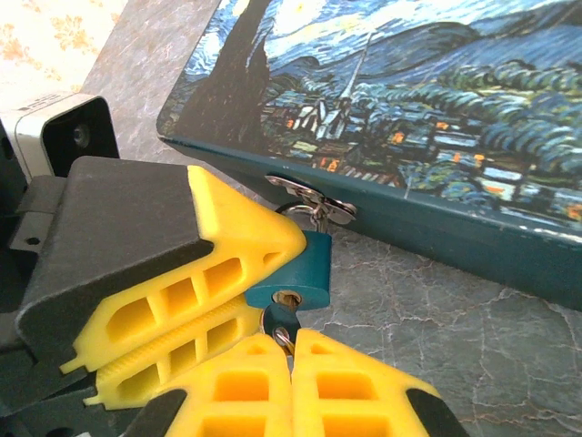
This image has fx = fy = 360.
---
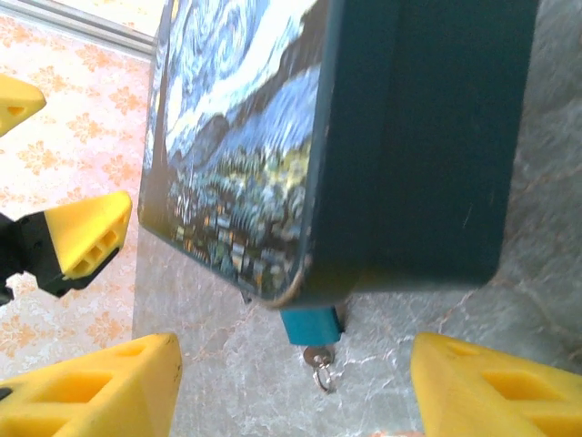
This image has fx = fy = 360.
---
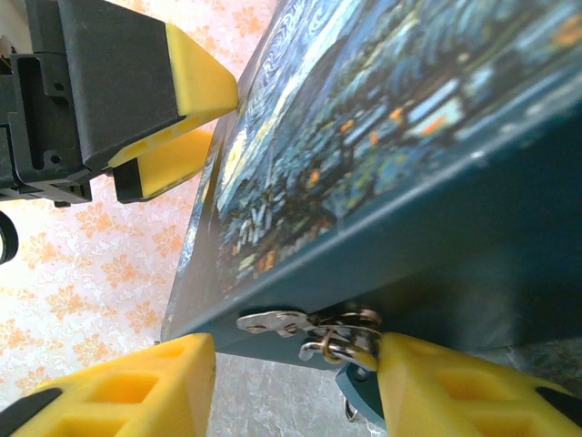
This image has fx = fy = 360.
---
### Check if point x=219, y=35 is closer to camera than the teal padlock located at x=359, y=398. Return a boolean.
false

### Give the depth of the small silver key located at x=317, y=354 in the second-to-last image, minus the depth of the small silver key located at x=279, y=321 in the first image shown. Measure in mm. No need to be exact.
79 millimetres

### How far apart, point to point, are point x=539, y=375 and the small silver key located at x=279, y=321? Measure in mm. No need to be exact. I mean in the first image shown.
around 85 millimetres

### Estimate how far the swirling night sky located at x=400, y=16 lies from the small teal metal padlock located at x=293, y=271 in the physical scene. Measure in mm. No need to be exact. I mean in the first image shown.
around 77 millimetres

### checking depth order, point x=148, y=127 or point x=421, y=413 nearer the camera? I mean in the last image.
point x=421, y=413

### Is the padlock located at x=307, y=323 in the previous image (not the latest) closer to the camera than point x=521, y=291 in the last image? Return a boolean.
false

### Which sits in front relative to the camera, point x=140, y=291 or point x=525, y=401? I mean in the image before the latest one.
point x=525, y=401

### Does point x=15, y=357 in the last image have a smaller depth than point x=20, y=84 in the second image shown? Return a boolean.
false

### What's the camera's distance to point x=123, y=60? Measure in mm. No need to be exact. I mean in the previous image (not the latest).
around 695 millimetres

